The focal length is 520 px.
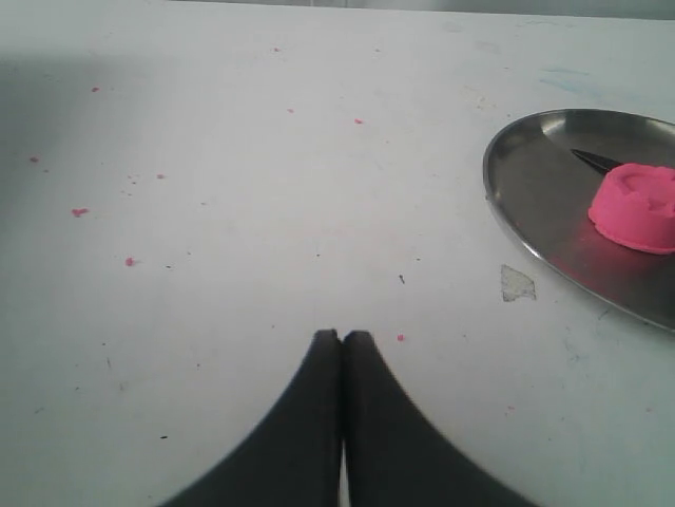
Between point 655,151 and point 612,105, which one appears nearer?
point 655,151

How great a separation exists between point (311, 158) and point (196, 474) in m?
0.249

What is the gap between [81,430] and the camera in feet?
0.737

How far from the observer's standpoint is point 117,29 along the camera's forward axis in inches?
22.54

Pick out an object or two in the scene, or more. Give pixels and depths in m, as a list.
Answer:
- table (211,190): 0.361 m

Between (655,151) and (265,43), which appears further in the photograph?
(265,43)

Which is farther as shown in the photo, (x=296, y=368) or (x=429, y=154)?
(x=429, y=154)

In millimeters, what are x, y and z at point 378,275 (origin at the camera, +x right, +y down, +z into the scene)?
(26, 27, 310)

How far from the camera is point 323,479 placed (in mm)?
64

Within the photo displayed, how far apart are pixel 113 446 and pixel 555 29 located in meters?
0.727

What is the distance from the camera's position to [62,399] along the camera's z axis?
0.769ft

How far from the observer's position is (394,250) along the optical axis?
32.9 cm

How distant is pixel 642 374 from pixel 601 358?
0.020 meters

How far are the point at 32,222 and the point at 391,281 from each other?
0.222 meters

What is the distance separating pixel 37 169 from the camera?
14.27 inches

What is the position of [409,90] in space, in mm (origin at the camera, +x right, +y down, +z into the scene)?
(74, -138, 517)

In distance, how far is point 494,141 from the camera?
42.1 cm

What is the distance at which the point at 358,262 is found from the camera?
0.317 m
